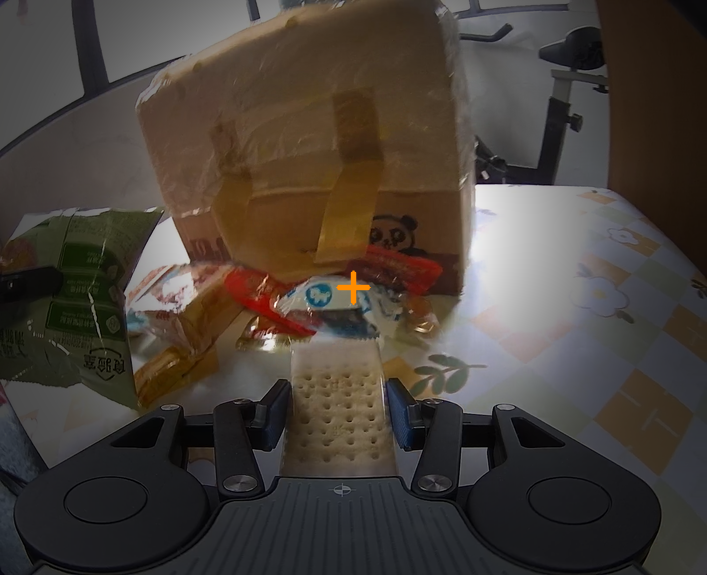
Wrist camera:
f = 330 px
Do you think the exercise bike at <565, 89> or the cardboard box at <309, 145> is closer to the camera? The cardboard box.
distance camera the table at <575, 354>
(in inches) 6.8 inches.
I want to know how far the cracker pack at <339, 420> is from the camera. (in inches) 4.5 inches.
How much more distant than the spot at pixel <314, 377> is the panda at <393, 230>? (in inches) 3.8 inches.
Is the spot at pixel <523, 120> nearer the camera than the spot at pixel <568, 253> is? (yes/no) No.
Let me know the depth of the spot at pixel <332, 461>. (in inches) 4.0 inches.
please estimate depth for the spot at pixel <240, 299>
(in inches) 10.0 inches.
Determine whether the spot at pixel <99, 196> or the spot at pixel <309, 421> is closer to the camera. The spot at pixel <309, 421>.
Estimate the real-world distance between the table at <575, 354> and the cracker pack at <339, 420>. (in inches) 6.3 inches.
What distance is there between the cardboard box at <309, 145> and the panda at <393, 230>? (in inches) 3.3 inches.
